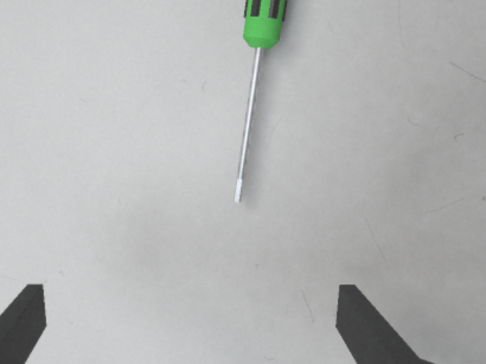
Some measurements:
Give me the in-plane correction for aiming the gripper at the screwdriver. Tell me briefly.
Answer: Jog 2.6 centimeters to the right and 9.9 centimeters up.
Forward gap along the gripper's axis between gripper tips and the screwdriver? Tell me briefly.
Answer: I'd say 3.2 centimeters.
